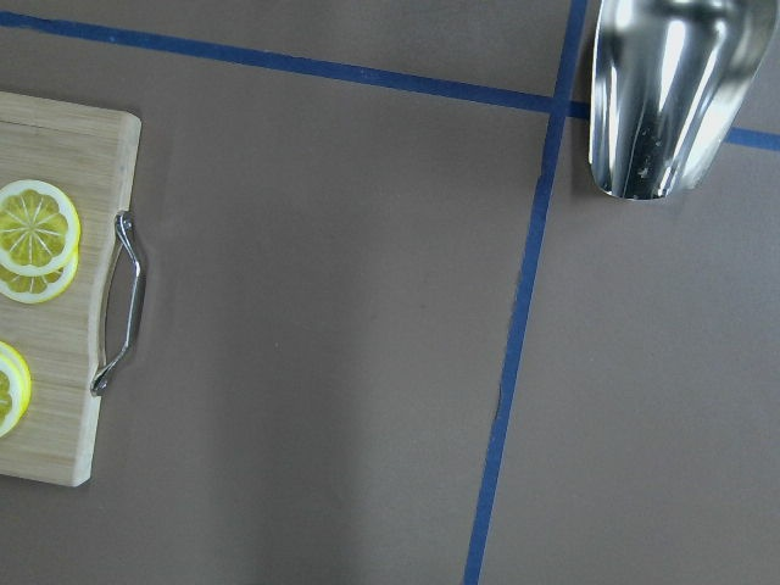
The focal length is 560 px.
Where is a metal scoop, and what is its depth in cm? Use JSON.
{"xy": [664, 92], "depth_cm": 33.0}
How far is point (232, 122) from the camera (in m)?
0.361
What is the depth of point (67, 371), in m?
0.355
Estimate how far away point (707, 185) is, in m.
0.354
